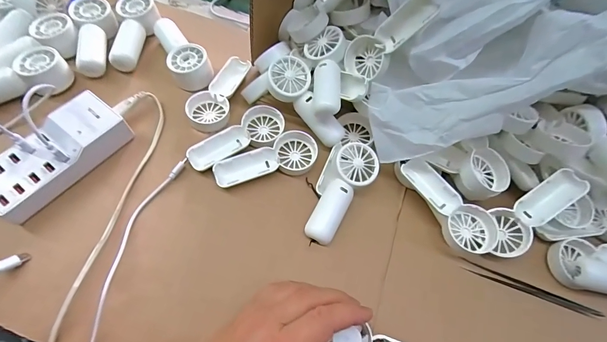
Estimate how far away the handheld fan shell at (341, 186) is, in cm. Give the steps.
Edge pixels: (363, 143), (318, 243)
True size ≈ 11.3 cm
Size in pixels = √((363 − 318)² + (243 − 143)²) = 110 px
Focal length ≈ 320 px
Distance from the camera = focal length × true size ÷ size in pixels = 320 × 11.3 ÷ 110 = 32.9 cm
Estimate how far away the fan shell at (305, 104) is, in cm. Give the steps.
Edge pixels: (328, 59), (328, 147)
True size ≈ 9.6 cm
Size in pixels = 147 − 59 = 88 px
Distance from the camera = focal length × true size ÷ size in pixels = 320 × 9.6 ÷ 88 = 34.9 cm
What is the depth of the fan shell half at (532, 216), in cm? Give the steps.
Edge pixels: (497, 238), (589, 184)
True size ≈ 10.7 cm
Size in pixels = √((589 − 497)² + (238 − 184)²) = 107 px
Distance from the camera = focal length × true size ÷ size in pixels = 320 × 10.7 ÷ 107 = 32.0 cm
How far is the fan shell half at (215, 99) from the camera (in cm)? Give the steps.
Edge pixels: (232, 56), (200, 131)
True size ≈ 9.9 cm
Size in pixels = √((232 − 200)² + (131 − 56)²) = 82 px
Distance from the camera = focal length × true size ÷ size in pixels = 320 × 9.9 ÷ 82 = 38.6 cm
